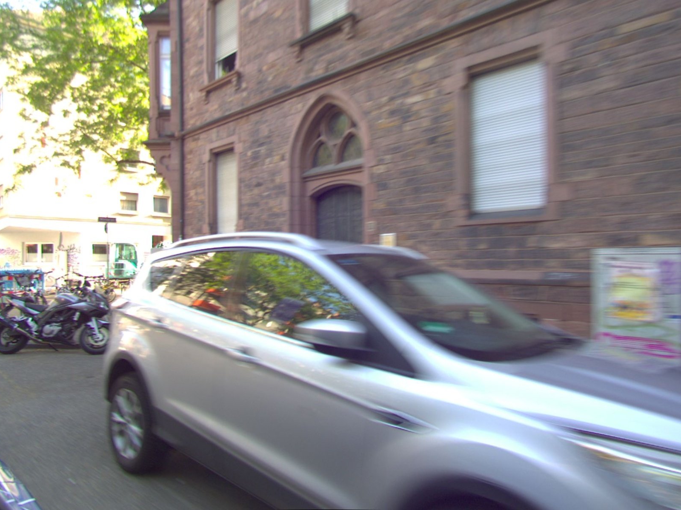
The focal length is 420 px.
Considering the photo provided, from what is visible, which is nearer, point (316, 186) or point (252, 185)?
point (316, 186)

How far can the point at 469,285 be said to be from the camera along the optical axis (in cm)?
284

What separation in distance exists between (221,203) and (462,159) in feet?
20.2

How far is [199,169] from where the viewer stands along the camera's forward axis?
34.5ft

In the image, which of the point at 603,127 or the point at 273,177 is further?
the point at 273,177

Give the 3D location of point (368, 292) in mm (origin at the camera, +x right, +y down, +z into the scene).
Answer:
(227, 298, 3484)

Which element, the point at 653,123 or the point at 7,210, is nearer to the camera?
the point at 653,123

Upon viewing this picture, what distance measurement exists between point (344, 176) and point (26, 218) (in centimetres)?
2290

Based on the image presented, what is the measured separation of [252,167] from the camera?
9137 millimetres

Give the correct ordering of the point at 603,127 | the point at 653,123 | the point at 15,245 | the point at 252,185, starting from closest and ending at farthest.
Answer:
the point at 653,123 → the point at 603,127 → the point at 252,185 → the point at 15,245

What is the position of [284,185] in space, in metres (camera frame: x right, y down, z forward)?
(-1.13, -1.34, 8.47)

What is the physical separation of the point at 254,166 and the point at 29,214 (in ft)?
67.9

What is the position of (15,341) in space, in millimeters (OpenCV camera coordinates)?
(-5686, 1465, 7269)

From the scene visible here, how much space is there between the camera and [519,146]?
576cm

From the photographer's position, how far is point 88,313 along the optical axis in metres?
7.20

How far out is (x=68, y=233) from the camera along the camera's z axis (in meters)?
24.7

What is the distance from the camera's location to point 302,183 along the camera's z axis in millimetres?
8446

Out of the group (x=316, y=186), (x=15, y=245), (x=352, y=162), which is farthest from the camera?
(x=15, y=245)

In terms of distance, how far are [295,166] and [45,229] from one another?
858 inches

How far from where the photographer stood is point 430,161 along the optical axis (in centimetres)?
641

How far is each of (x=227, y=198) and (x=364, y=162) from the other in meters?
4.08

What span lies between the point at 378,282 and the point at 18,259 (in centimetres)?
2861

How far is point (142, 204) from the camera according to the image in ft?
89.3
